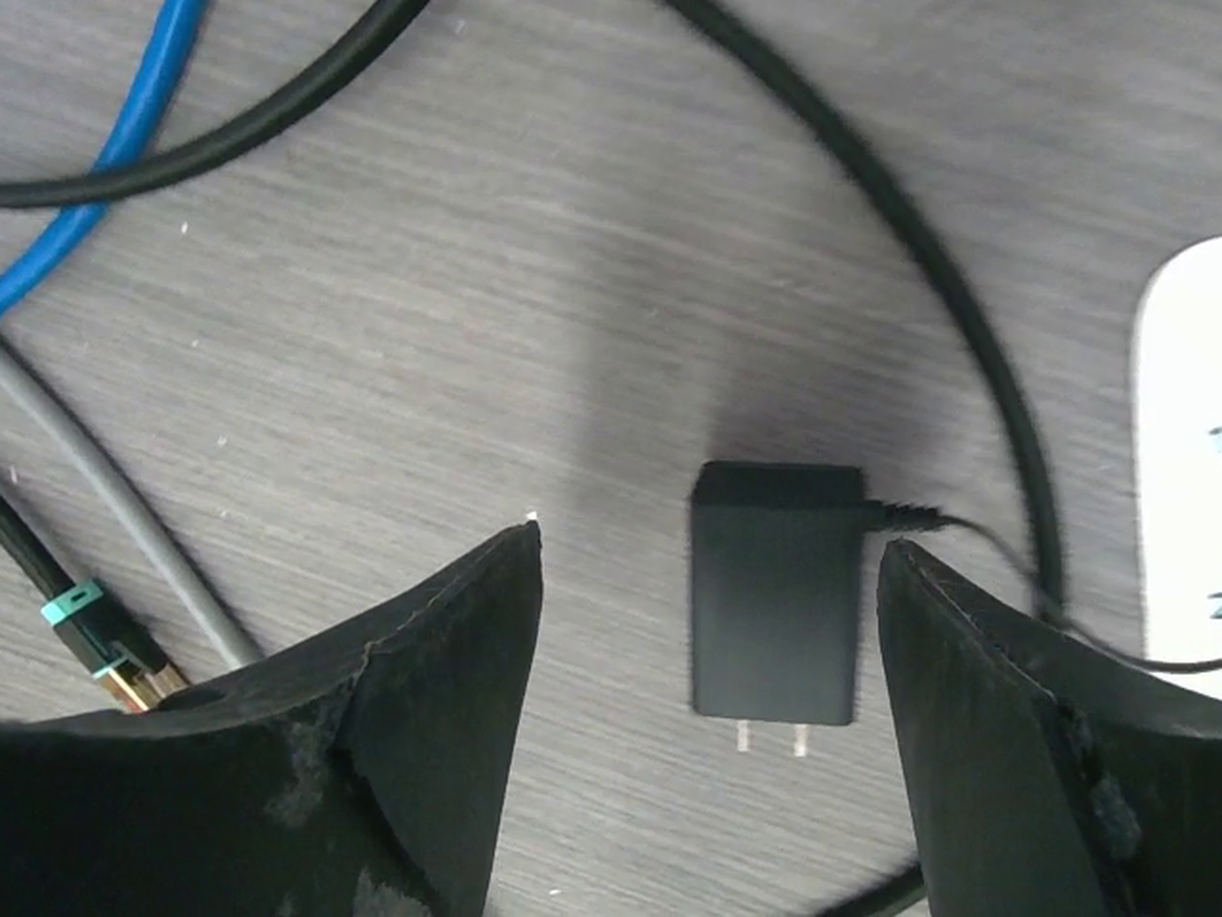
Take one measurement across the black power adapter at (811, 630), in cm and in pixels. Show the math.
Physical size ≈ 5.3 cm
Opposite edges: (806, 722), (821, 466)
Size in the image = √((821 − 806)² + (722 − 466)²) = 256 px
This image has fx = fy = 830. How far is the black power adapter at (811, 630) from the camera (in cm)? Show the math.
Distance from the camera = focal length × physical size / size in the image = 830 × 5.3 / 256 = 17.2 cm
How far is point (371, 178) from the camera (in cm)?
17.3
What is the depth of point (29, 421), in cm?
20.3
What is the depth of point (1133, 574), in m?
0.177
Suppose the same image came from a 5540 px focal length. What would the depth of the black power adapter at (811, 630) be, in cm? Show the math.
Distance from the camera = focal length × physical size / size in the image = 5540 × 5.3 / 256 = 114.7 cm
